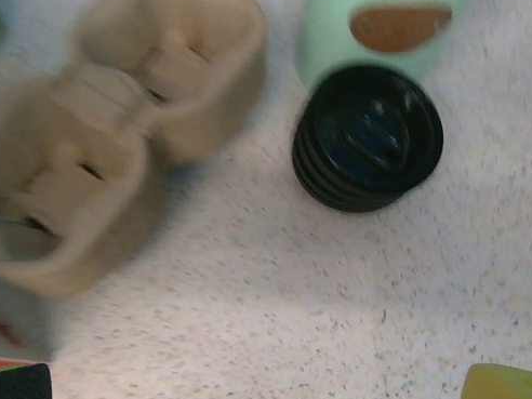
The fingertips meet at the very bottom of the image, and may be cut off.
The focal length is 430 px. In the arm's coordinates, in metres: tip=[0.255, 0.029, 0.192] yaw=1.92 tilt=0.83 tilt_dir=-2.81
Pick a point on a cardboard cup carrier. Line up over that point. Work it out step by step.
Cardboard cup carrier: pixel (104, 140)
Spot straight below the gripper: (248, 391)
Error right in the picture ≈ -0.078 m
Error up in the picture ≈ 0.131 m
Picture right, in the arm's axes = (cos(yaw), sin(yaw)) = (cos(1.92), sin(1.92)) = (-0.342, 0.940)
Picture up, in the arm's axes = (-sin(yaw), cos(yaw)) = (-0.940, -0.342)
Move = error right · picture right + error up · picture up = -0.078 · (-0.342, 0.940) + 0.131 · (-0.940, -0.342) = (-0.096, -0.118) m
New position = tip + move = (0.255, 0.029) + (-0.096, -0.118) = (0.159, -0.089) m
Distance to move = √((-0.096)² + (-0.118)²) = 0.152 m
Lined up to begin with (within 0.02 m)? 0.152 ≥ 0.02, so no
